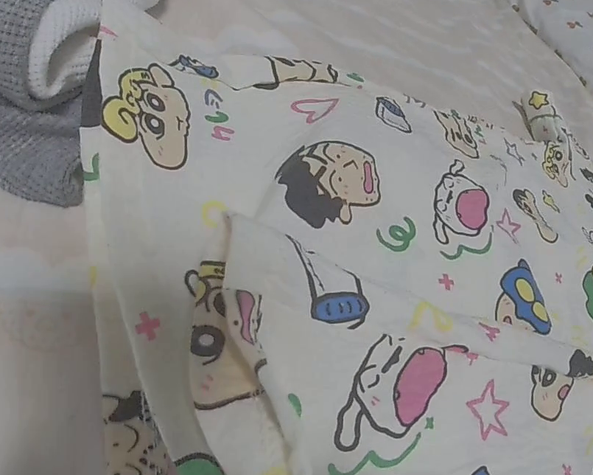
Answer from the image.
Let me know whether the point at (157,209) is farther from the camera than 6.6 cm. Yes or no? Yes
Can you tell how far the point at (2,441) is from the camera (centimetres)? Approx. 7.9 cm
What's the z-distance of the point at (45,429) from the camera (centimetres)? Approx. 8.6 cm
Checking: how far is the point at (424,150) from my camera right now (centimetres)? Approx. 19.8 cm
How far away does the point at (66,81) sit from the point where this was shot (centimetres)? Approx. 12.1 cm
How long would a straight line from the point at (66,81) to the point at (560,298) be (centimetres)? Approx. 28.6 cm
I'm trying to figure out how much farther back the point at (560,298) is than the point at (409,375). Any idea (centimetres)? Approx. 9.5 cm
